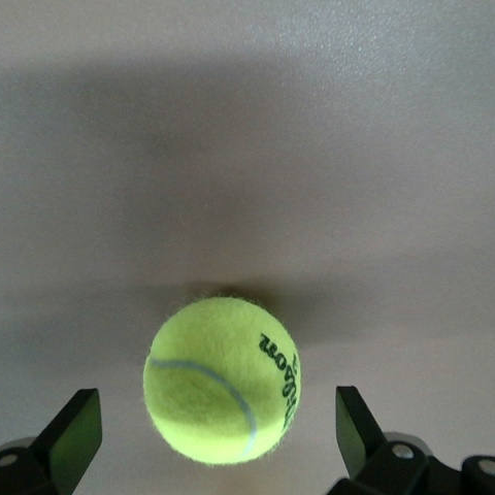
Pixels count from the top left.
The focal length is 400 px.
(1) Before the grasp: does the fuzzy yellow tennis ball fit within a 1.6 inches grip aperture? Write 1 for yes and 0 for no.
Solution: 0
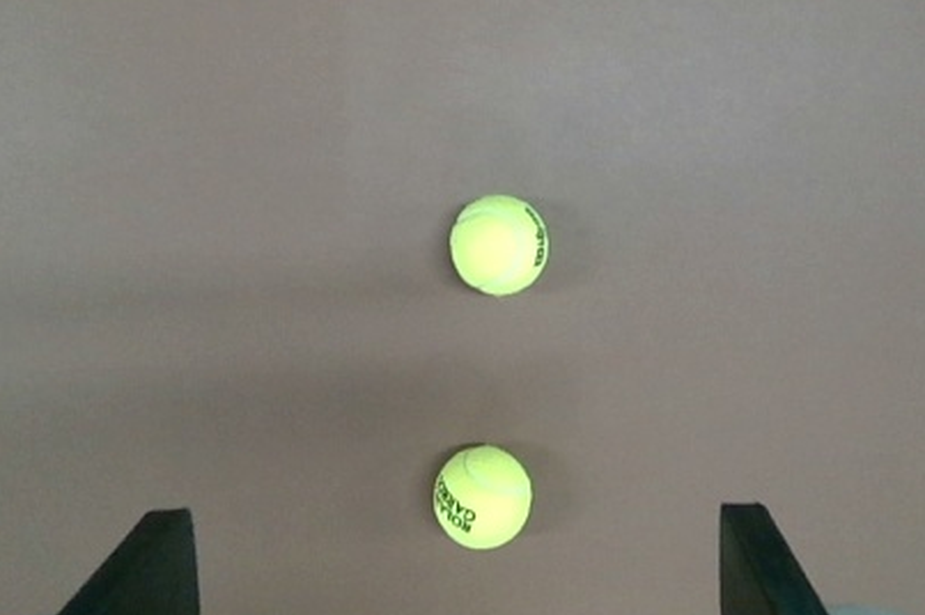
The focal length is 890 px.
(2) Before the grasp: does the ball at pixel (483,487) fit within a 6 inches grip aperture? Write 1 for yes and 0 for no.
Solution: 1
